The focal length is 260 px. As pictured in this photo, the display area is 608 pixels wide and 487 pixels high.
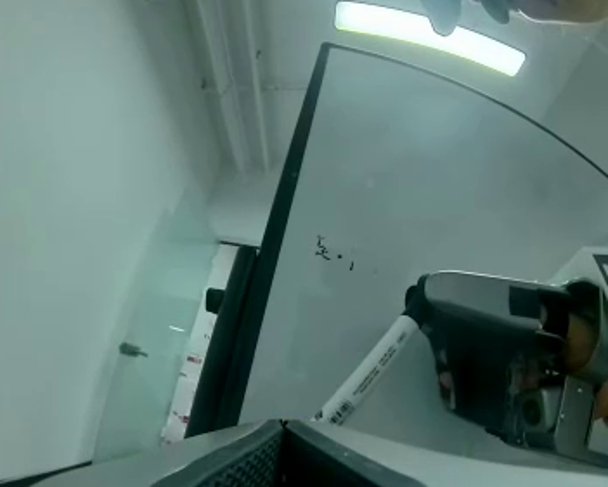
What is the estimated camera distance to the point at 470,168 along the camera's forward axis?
40.6 cm

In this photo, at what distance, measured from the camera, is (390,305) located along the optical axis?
10.18 inches

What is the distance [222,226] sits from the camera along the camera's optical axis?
289.6cm

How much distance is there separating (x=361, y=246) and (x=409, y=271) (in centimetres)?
6.1

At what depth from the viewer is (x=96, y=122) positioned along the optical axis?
1294 mm

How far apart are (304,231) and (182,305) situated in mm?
2538

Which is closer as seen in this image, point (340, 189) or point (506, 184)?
point (340, 189)

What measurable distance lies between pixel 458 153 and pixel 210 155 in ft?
9.22

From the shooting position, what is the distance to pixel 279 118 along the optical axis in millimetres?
2832

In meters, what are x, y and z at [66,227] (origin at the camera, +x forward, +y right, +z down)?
(1.187, -1.351, -0.152)

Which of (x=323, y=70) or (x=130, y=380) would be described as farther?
(x=130, y=380)

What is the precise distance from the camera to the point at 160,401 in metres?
2.01

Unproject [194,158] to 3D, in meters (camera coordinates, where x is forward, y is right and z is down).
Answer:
(2.491, -1.065, -0.877)

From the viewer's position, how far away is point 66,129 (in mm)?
1095

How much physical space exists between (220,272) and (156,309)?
0.90m

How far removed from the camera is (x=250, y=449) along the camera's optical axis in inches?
2.69

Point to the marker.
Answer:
[364,373]

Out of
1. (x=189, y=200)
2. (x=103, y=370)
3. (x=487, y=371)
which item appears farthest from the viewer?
(x=189, y=200)
